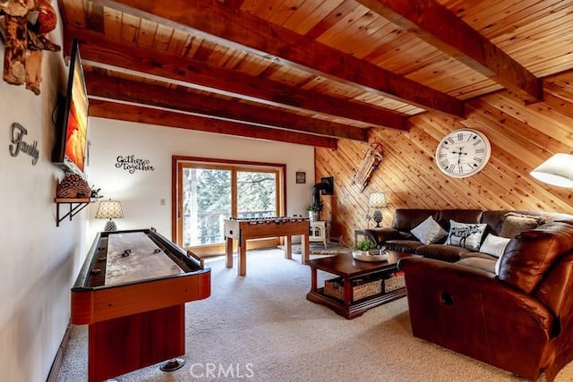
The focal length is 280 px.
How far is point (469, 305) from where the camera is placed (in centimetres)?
190

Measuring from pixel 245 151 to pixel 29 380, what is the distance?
5.01m

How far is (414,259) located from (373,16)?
6.35ft

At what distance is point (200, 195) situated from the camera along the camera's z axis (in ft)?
18.4

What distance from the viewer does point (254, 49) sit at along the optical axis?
2.19m

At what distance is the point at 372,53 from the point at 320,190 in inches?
164

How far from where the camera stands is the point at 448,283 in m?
1.96

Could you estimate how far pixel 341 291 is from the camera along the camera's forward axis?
2906mm

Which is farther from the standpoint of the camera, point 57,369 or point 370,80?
point 370,80

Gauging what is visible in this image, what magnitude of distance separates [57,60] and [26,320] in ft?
5.75

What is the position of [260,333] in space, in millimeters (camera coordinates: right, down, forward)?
(-219, 1223, 2420)

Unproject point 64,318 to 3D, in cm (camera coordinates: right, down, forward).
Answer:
(-177, 101, 224)

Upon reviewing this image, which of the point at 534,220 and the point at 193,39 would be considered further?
the point at 534,220

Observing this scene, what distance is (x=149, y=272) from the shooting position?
5.51ft

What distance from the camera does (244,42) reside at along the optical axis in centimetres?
212

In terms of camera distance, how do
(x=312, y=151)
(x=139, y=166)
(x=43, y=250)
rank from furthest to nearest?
(x=312, y=151)
(x=139, y=166)
(x=43, y=250)

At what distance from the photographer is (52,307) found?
1.85 m

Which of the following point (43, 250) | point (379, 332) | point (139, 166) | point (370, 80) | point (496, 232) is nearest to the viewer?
point (43, 250)

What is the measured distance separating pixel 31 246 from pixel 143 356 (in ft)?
3.22

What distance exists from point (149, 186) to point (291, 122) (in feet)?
8.99

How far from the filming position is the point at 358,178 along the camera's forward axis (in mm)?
6016

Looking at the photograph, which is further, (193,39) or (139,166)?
(139,166)

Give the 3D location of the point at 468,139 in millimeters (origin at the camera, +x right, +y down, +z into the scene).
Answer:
(2751, -784, 4254)
